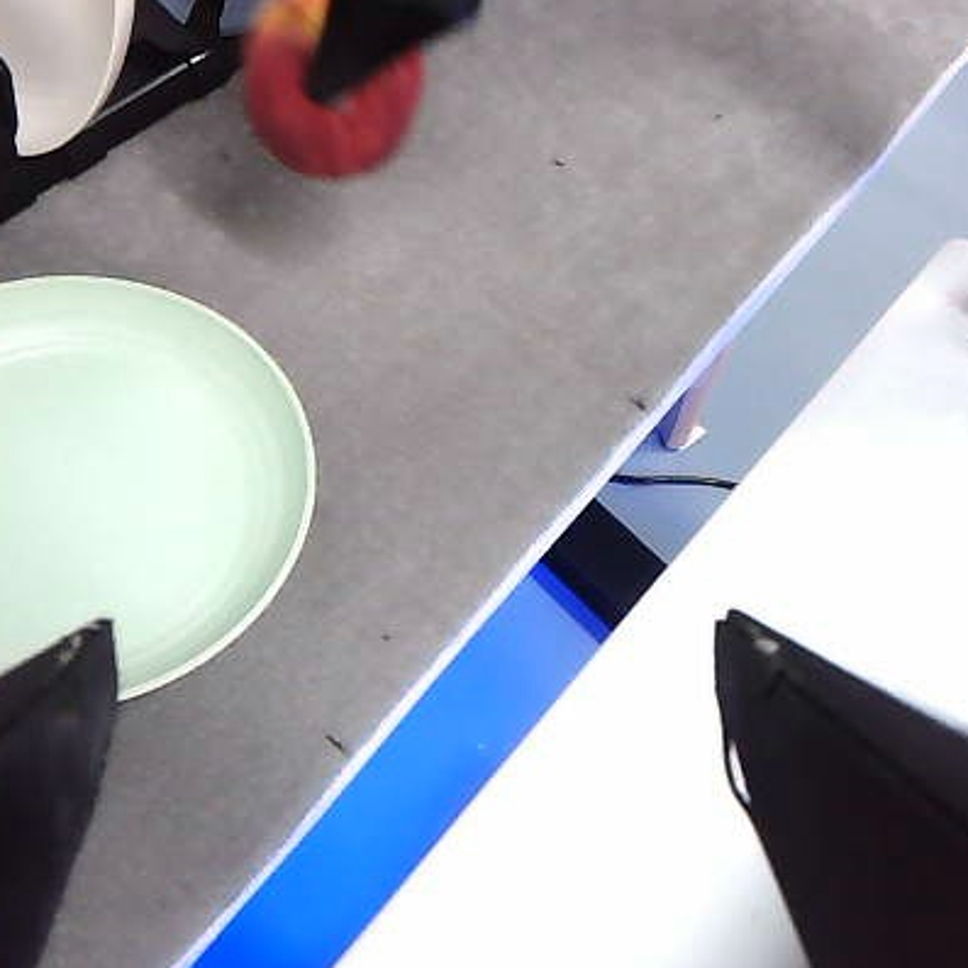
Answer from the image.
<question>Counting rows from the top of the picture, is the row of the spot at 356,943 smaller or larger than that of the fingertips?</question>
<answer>Larger.</answer>
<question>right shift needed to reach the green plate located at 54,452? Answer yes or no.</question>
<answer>No.</answer>
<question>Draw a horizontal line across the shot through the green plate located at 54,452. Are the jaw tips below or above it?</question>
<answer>Below.</answer>
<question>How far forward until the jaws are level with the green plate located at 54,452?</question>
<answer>~12.7 inches.</answer>
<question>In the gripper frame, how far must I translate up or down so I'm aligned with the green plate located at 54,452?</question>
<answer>4.0 inches down.</answer>
